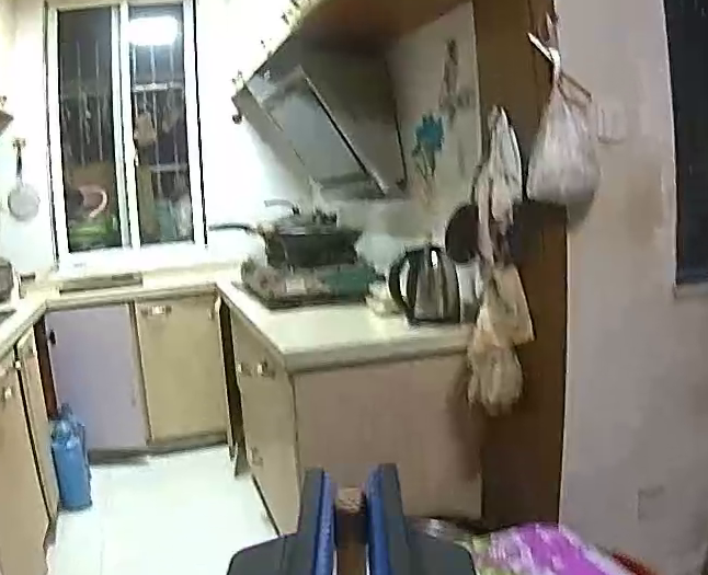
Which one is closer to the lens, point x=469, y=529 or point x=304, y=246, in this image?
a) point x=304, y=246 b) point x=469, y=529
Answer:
b) point x=469, y=529
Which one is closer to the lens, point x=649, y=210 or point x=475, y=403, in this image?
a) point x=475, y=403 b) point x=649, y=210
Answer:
b) point x=649, y=210
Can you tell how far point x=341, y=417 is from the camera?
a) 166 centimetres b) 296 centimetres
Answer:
a) 166 centimetres
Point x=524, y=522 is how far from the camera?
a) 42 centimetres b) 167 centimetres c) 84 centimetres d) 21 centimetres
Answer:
b) 167 centimetres
